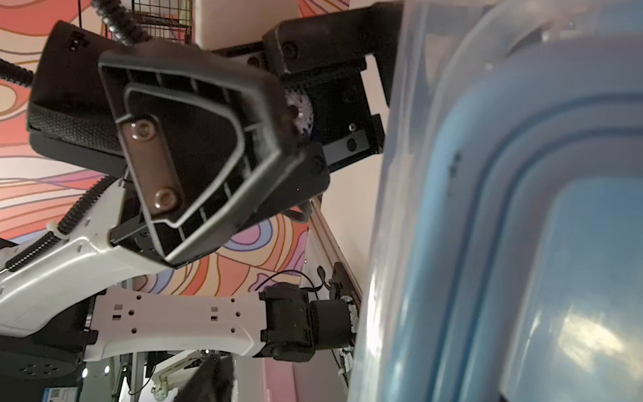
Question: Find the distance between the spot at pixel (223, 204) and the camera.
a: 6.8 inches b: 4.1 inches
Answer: b

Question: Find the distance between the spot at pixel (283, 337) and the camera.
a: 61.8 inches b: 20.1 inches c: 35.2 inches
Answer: b

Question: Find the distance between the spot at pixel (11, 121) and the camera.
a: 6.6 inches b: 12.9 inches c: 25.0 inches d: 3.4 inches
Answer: c

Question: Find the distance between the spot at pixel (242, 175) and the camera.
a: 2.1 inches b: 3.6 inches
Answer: b

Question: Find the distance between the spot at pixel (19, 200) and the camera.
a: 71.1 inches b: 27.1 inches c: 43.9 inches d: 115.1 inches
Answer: b

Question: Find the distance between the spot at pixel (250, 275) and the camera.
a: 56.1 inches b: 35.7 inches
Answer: b

